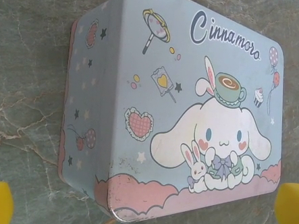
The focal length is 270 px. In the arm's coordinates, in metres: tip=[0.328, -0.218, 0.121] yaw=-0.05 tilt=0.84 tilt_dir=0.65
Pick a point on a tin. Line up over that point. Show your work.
Tin: at (183, 104)
Where the gripper would land: (40, 156)
Gap right in the picture ~ 0.059 m
Gap up in the picture ~ 0.034 m
Picture right, in the arm's axes = (cos(yaw), sin(yaw)) = (cos(-0.05), sin(-0.05)) = (0.999, -0.050)
Picture up, in the arm's axes = (-sin(yaw), cos(yaw)) = (0.050, 0.999)
Move = gap right * picture right + gap up * picture up = 0.059 * (0.999, -0.050) + 0.034 * (0.050, 0.999) = (0.061, 0.031) m
New position = tip + move = (0.328, -0.218) + (0.061, 0.031) = (0.389, -0.187) m
Distance to move = sqrt(0.061**2 + 0.031**2) = 0.068 m
Lined up before moving (within 0.02 m)? 0.068 >= 0.02, so no
